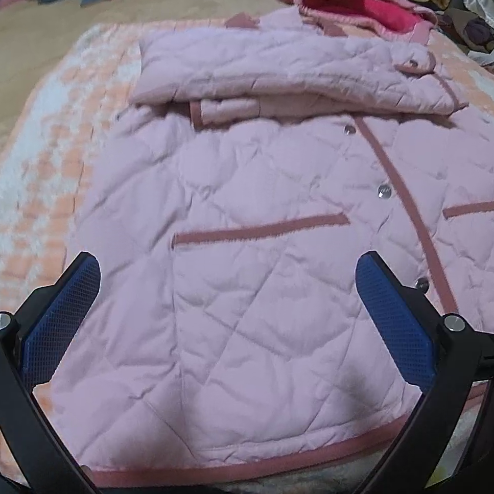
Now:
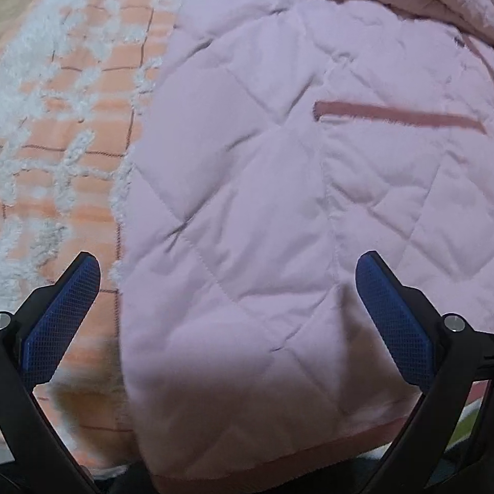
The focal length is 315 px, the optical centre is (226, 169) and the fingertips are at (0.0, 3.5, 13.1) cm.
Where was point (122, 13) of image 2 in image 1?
[63, 167]
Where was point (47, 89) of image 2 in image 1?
[15, 232]
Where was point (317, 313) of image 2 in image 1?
[164, 378]
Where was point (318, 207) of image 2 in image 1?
[166, 310]
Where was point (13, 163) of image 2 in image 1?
out of view
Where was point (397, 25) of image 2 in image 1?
[276, 137]
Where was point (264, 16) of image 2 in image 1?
[149, 167]
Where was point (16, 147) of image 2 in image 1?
out of view
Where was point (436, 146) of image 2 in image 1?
[272, 253]
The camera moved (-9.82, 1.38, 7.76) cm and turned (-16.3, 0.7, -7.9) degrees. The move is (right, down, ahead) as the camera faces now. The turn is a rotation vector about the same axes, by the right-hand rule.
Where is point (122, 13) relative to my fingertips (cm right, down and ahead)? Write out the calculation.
Same point in image 1: (63, 167)
Lens distortion: too large to triangulate
Estimated depth ~ 24.0 cm
Right of the camera ~ -9.1 cm
Down from the camera ~ -13.7 cm
Offset = (right, down, depth) - fingertips = (-9.1, -13.7, 24.0) - (0.0, 3.5, 13.1) = (-9.1, -17.2, 10.9) cm
Is that point where the fingertips would close? no
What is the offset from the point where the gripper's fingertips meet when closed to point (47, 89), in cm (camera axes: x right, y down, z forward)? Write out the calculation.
Same point in image 1: (15, 232)
Lens distortion: too large to triangulate
Estimated depth ~ 19.4 cm
Right of the camera ~ -12.9 cm
Down from the camera ~ -5.8 cm
Offset = (right, down, depth) - fingertips = (-12.9, -5.8, 19.4) - (0.0, 3.5, 13.1) = (-12.9, -9.3, 6.3) cm
Is that point where the fingertips would close? no
